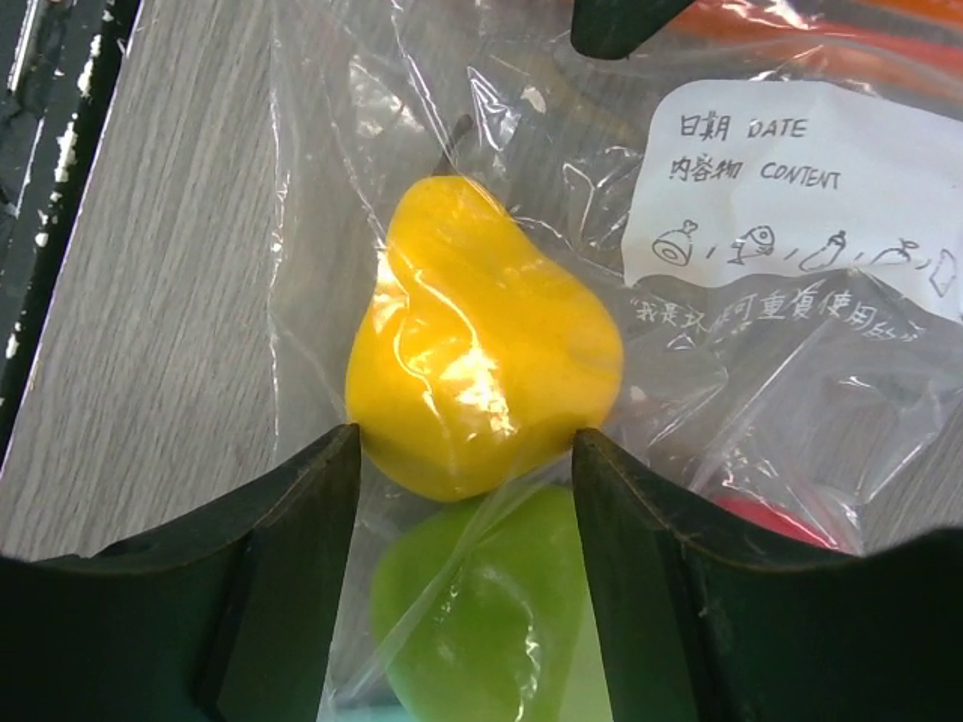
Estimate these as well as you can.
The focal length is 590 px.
| fingertip closer (the green fruit at (483, 620) or the white label at (784, 179)) | green fruit |
